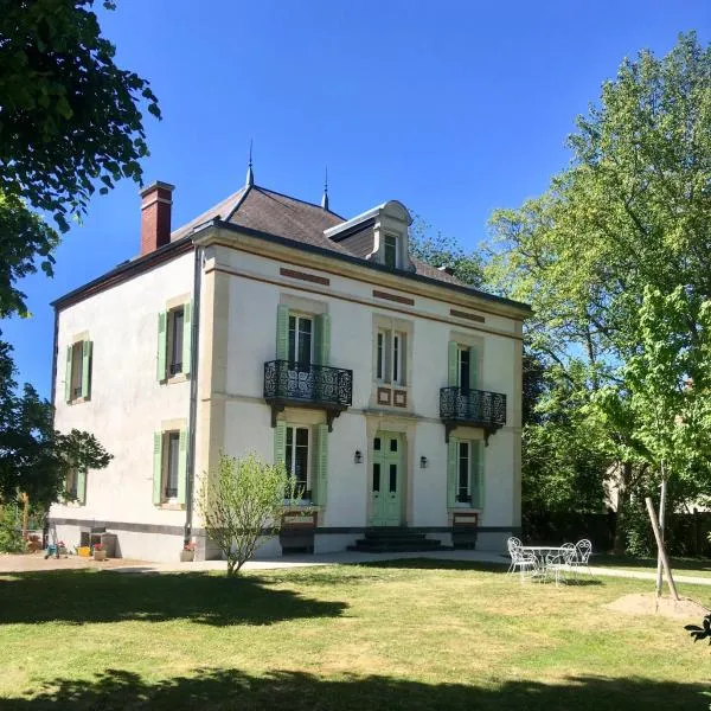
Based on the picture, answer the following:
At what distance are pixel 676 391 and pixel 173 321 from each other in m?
12.7

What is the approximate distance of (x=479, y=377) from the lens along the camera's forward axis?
24.1 meters

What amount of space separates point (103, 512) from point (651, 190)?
17.4m

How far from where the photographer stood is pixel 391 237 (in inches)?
886

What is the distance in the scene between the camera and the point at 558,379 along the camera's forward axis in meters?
25.6

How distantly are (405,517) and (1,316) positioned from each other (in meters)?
13.0

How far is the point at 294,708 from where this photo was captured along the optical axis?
6.01 m

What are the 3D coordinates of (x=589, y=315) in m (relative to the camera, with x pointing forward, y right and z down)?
(24.42, 7.11, -1.21)

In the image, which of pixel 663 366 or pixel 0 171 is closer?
pixel 0 171

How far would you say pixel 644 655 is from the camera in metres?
8.26

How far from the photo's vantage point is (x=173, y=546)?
18328 millimetres

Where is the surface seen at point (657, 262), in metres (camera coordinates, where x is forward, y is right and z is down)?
(22.05, 8.27, -2.55)

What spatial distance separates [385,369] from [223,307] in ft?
17.9

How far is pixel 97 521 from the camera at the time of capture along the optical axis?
21422mm

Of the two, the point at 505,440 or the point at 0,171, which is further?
the point at 505,440

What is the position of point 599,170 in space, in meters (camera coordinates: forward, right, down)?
(23.08, 6.99, -5.32)

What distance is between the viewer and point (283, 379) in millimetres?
18641

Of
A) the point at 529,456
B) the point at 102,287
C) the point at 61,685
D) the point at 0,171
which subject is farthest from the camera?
the point at 529,456

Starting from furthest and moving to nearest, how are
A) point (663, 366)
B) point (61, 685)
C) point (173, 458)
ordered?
point (173, 458) → point (663, 366) → point (61, 685)

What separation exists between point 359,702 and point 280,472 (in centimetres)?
828

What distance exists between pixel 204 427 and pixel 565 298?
12.1 meters

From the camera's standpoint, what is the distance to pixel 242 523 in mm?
13586

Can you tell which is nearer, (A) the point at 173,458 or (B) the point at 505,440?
(A) the point at 173,458
